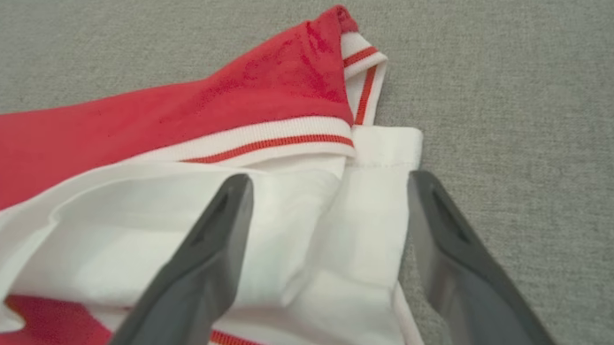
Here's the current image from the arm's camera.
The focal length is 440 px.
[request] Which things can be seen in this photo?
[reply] A piece of folded clothing, two dark gripper fingers and a plain textured surface are in view.
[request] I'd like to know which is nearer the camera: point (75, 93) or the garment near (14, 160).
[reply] garment near (14, 160)
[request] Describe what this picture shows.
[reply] Two blurry dark gripper fingers are positioned over a crumpled red and white garment with striped ribbed trim, lying on a grey surface.
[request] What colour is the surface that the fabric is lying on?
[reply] Grey
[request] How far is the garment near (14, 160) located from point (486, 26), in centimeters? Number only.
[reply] 22.9
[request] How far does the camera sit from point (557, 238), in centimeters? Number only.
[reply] 14.2
